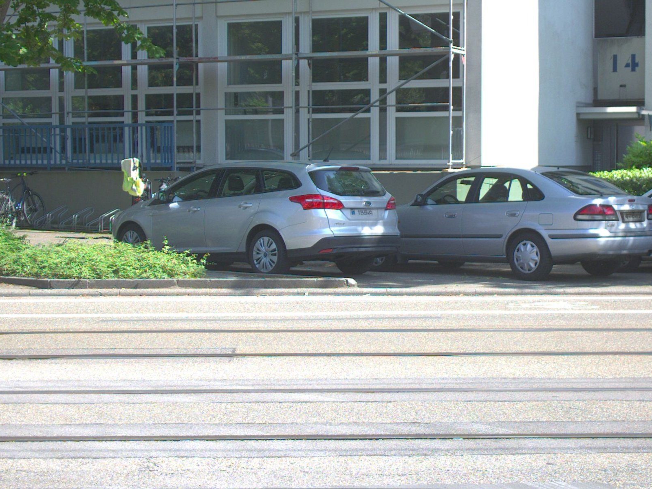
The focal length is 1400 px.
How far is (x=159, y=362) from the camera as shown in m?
10.4

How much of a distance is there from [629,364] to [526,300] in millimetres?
5238

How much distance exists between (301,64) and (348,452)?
20284 mm

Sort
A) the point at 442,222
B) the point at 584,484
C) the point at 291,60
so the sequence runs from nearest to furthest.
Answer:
1. the point at 584,484
2. the point at 442,222
3. the point at 291,60

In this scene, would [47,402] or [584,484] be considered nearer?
[584,484]

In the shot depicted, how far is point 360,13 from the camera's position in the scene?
26305 mm

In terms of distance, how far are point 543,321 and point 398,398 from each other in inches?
169

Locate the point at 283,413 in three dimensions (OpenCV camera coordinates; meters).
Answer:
(-0.25, 0.99, 8.21)

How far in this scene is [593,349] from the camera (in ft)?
35.7

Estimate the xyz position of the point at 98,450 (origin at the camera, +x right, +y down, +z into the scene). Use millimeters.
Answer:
(-1175, 1059, 7224)

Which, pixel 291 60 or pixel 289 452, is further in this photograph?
pixel 291 60

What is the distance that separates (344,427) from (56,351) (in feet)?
12.4

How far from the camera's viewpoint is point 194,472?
6.80 m

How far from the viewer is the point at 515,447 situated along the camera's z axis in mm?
7268

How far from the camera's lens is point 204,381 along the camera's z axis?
9.34 meters

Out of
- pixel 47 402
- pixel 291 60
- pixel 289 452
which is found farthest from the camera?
pixel 291 60

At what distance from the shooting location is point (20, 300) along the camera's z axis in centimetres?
1537

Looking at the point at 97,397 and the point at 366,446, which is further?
the point at 97,397

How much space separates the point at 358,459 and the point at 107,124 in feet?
68.0

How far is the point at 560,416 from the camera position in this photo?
8.08m

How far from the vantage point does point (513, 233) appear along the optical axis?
1760 centimetres

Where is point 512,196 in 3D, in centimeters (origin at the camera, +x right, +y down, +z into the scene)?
(242, -62, 1811)

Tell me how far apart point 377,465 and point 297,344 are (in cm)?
426
